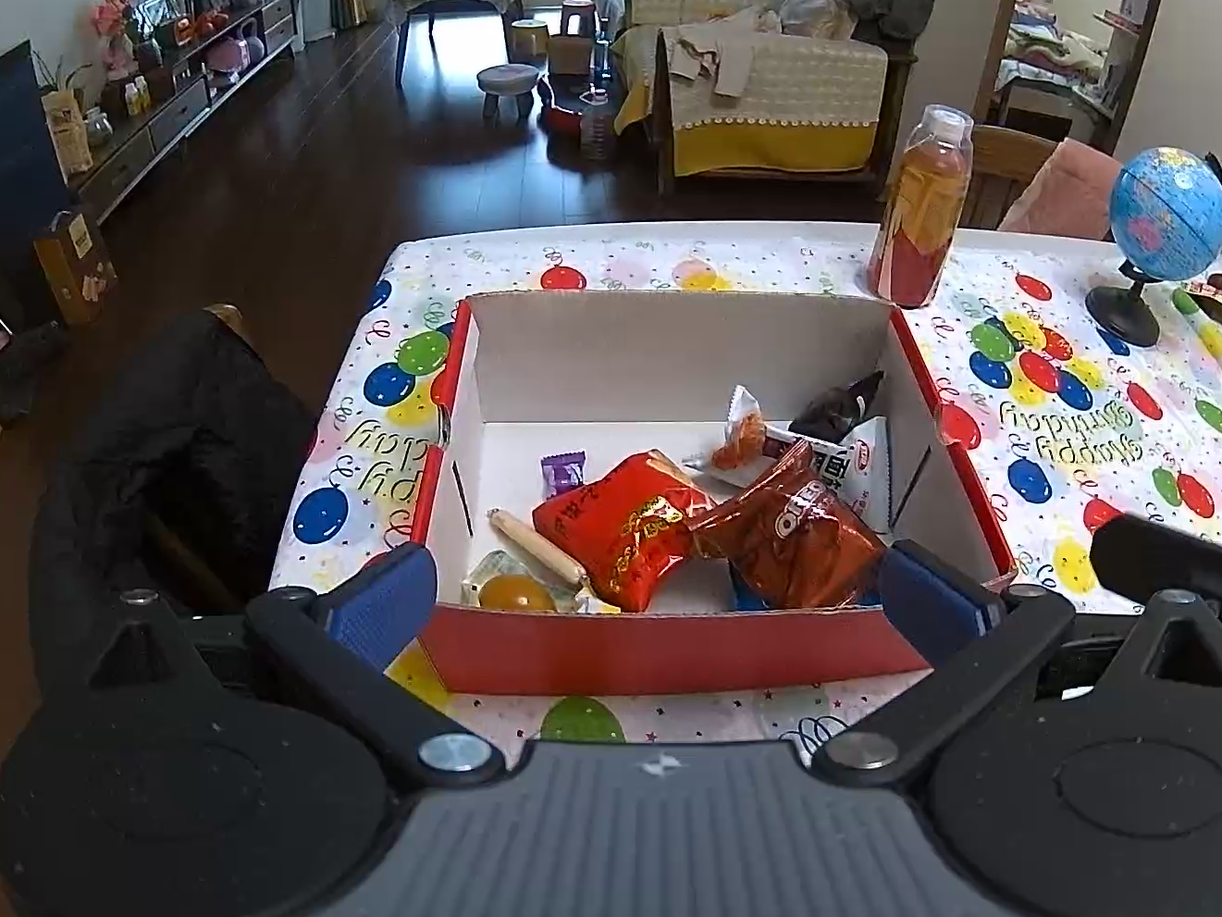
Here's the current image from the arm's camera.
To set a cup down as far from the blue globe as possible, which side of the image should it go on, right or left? left
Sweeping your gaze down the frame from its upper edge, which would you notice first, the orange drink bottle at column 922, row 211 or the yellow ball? the orange drink bottle
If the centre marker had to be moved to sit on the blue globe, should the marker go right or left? right
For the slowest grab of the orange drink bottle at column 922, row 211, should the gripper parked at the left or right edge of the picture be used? left
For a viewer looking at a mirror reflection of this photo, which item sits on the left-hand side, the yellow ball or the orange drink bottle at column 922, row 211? the orange drink bottle
